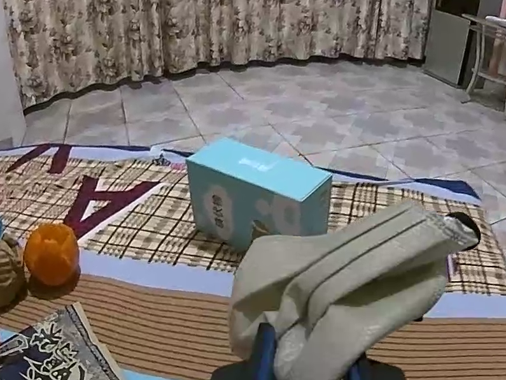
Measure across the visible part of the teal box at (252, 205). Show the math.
Actual size ≈ 8.3 cm
Opposite edges: (238, 252), (269, 152)
Apparent size = √((269 − 238)² + (252 − 152)²) = 105 px
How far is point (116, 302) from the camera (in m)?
0.259
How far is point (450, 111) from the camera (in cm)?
202.9
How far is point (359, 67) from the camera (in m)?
2.533
